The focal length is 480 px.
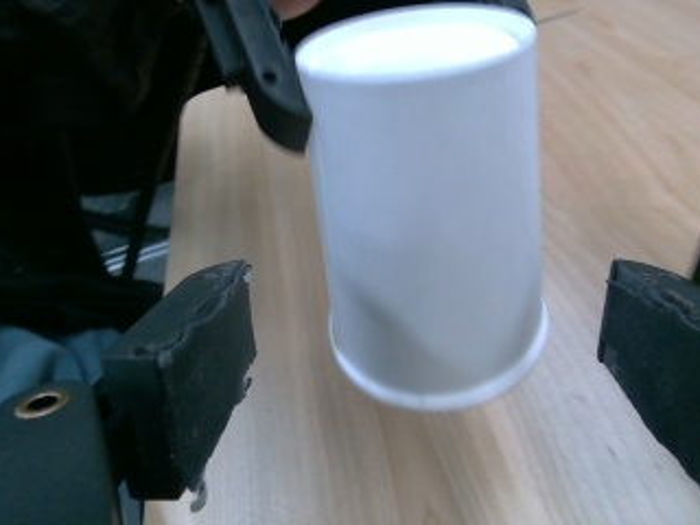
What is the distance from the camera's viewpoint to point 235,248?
1.098ft

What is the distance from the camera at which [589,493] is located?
0.183m

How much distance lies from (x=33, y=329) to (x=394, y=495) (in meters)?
0.250

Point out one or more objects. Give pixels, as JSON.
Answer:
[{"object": "cup", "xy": [429, 208]}]

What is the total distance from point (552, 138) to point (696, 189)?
0.098 m

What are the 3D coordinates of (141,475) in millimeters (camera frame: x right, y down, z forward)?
(-30, 31, 71)

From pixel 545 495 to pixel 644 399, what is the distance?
5.13 inches

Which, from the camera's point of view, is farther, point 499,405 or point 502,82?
point 499,405

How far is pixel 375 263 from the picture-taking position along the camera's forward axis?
122 mm

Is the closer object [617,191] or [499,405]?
[499,405]

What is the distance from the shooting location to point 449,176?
0.101m

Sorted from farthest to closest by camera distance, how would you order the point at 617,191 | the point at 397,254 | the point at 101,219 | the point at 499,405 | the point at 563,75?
the point at 101,219, the point at 563,75, the point at 617,191, the point at 499,405, the point at 397,254

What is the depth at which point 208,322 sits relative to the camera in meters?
0.079

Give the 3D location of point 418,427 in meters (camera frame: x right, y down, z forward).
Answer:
(0.032, 0.077, 0.219)

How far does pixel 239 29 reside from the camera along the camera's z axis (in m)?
0.105

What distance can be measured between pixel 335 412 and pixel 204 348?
0.170m

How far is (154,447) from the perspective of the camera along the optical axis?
0.229ft

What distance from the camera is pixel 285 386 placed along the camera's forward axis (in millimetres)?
253
